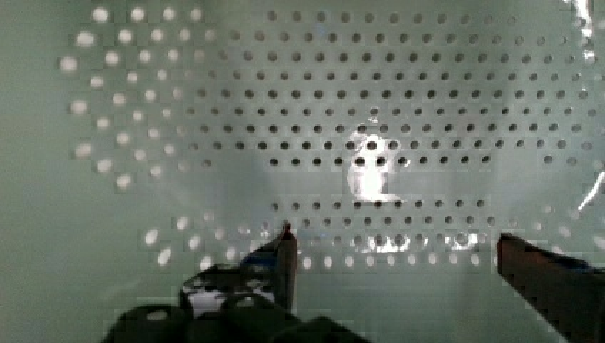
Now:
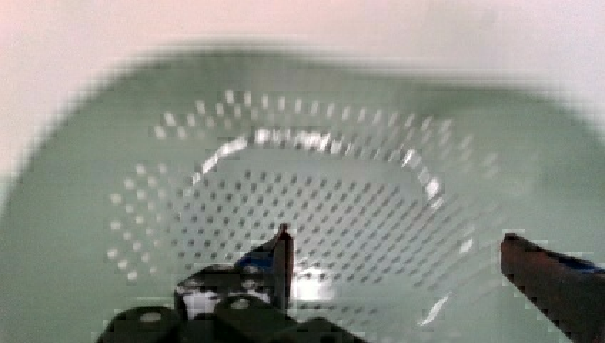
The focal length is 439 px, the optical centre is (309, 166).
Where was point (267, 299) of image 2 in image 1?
on the gripper
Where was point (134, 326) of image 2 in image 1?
on the gripper
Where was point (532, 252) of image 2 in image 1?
on the gripper
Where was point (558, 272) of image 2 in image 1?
on the gripper
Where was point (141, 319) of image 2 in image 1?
on the gripper
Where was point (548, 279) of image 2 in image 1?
on the gripper
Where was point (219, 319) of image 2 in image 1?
on the gripper
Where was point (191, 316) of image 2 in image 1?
on the gripper
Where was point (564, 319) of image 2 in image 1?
on the gripper
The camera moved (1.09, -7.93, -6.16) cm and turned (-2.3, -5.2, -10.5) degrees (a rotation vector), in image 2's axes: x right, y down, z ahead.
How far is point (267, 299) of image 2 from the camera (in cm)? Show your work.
Same point in image 1: it moves with the camera, so can't triangulate
Depth by eye ≈ 10.9 cm
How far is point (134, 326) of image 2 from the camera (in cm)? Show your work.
Same point in image 1: it moves with the camera, so can't triangulate
Depth by eye ≈ 9.4 cm
